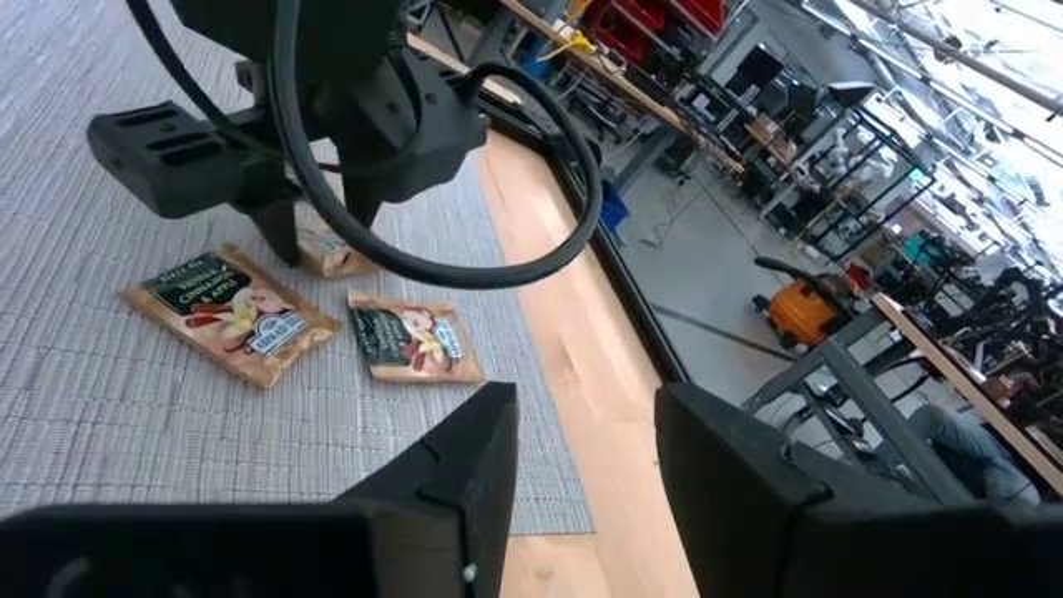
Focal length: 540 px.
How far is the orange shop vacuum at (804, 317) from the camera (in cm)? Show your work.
True size ≈ 51.2 cm
Edge pixels: (803, 345), (806, 272)
Apparent size = √((806 − 803)² + (345 − 272)²) = 73 px
Depth = focal length × true size ÷ apparent size = 540 × 51.2 ÷ 73 = 378.7 cm
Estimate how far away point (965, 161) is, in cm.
442.6
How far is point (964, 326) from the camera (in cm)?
241.8
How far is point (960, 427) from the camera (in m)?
2.515
